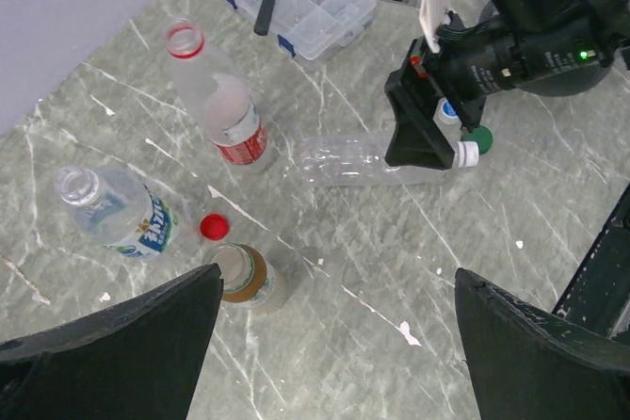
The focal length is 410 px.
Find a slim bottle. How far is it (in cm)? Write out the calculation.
Location: (122, 216)
Endpoints: (90, 235), (139, 180)
Span in the image = sqrt((139 - 90)^2 + (235 - 180)^2) = 74 px
Physical span: about 6.3 cm
Depth = focal length * physical span / span in the image = 410 * 6.3 / 74 = 34.9 cm
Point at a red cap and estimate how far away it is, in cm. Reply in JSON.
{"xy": [214, 226], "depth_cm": 49.8}
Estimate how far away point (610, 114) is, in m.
0.551
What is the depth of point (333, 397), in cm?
45.0
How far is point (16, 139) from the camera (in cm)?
53.7
